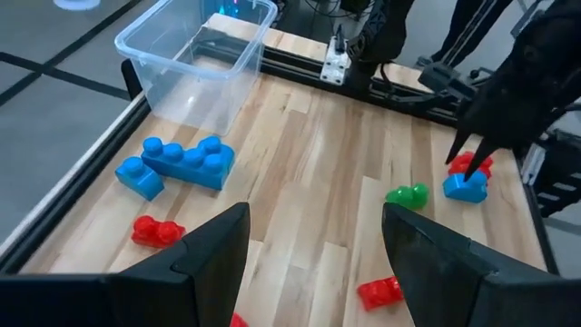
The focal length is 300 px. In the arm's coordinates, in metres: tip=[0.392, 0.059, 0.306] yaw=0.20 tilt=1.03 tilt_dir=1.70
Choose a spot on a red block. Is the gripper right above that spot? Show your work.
Red block: pixel (156, 234)
Where the gripper would land: below the picture
Error right in the picture ≈ -0.158 m
Error up in the picture ≈ 0.117 m
Picture right, in the arm's axes = (cos(yaw), sin(yaw)) = (cos(0.20), sin(0.20)) = (0.980, 0.199)
Picture up, in the arm's axes = (-sin(yaw), cos(yaw)) = (-0.199, 0.980)
Move = error right × picture right + error up × picture up = -0.158 × (0.980, 0.199) + 0.117 × (-0.199, 0.980) = (-0.178, 0.083) m
Goal = tip + move = (0.392, 0.059) + (-0.178, 0.083) = (0.214, 0.142) m
Length of the move = √((-0.178)² + 0.083²) = 0.196 m
Lined up (within 0.02 m)? 0.196 ≥ 0.02, so no
